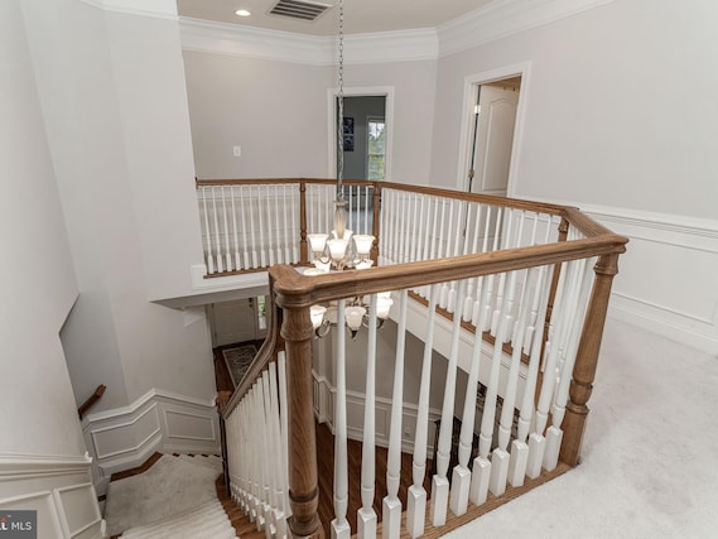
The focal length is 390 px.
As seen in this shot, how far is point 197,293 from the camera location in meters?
3.88

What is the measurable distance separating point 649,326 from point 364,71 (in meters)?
4.32

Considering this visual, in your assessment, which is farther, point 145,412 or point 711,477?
point 145,412

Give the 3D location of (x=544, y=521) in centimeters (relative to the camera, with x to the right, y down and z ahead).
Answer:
(64, 88, 137)

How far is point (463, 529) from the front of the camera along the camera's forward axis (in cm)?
130

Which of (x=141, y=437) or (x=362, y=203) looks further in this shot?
(x=362, y=203)

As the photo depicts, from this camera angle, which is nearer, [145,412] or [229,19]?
[145,412]

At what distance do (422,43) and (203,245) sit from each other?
3605mm

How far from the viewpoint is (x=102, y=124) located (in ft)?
9.75

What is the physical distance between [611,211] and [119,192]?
3.97 meters

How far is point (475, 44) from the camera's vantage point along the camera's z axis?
433cm

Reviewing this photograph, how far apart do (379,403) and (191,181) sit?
11.3 ft

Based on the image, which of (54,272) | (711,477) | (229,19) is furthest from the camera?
(229,19)

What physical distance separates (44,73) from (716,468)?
4382 millimetres

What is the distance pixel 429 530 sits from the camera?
4.20 ft

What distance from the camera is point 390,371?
501 centimetres

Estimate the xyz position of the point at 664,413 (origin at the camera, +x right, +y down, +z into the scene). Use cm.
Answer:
(157, 74, 203)

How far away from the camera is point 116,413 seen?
11.5ft

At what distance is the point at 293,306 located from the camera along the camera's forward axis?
858 millimetres

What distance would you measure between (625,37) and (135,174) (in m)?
4.00

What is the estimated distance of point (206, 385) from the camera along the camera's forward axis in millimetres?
4477

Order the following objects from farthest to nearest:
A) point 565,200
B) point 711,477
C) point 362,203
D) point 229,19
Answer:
1. point 362,203
2. point 229,19
3. point 565,200
4. point 711,477

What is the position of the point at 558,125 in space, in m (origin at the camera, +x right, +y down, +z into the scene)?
(1.78, -1.29, 3.52)
